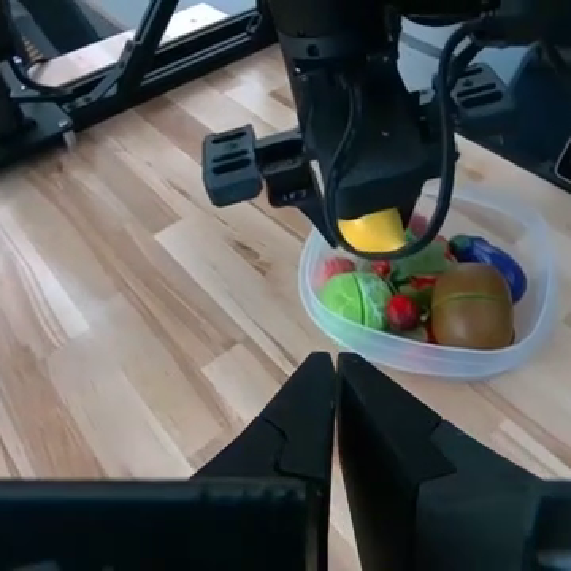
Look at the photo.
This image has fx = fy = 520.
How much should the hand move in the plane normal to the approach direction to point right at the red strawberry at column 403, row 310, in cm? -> 6 to the right; 7 down
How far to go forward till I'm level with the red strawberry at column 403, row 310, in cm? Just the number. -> 22
